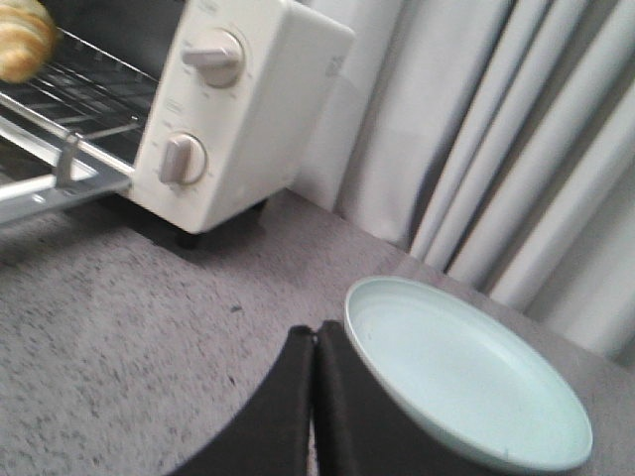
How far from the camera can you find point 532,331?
565 mm

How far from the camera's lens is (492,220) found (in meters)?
0.58

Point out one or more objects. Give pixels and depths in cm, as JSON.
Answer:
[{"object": "pale green plate", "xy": [465, 372], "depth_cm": 40.6}, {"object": "oven", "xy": [237, 110], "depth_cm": 33.8}]

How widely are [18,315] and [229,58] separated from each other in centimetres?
20.0

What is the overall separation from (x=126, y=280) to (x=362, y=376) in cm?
28.6

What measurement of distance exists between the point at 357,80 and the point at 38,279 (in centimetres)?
41.9

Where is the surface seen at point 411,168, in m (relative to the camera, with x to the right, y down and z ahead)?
(0.114, -0.076, 0.617)

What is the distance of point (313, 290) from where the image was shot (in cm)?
43.6

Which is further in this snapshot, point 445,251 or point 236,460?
point 445,251

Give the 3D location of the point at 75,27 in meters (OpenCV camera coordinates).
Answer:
(-0.287, -0.235, 0.573)

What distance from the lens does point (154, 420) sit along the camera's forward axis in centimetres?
24.5

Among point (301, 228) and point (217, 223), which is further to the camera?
point (301, 228)

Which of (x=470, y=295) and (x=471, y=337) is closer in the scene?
(x=471, y=337)

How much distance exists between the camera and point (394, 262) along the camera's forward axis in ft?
1.89

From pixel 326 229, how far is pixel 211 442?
1.687ft

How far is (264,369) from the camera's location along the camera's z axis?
313mm

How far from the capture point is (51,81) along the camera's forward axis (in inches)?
19.93

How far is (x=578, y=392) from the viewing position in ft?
1.56
